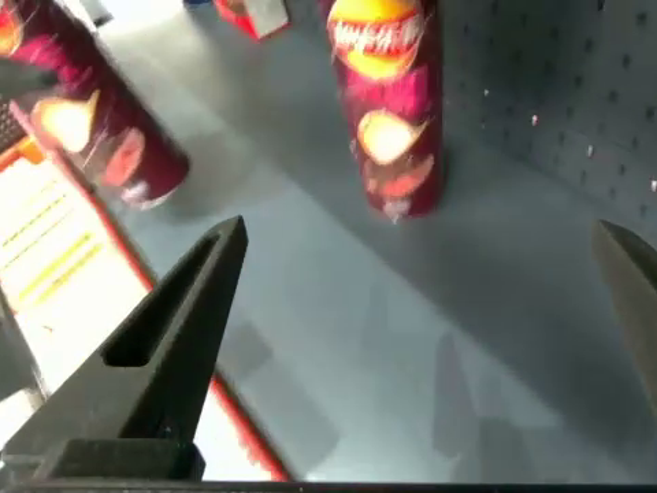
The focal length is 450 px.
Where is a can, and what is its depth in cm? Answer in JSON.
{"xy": [383, 32], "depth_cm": 22.8}
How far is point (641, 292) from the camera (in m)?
0.10
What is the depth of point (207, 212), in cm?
39.6
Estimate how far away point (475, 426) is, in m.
0.28
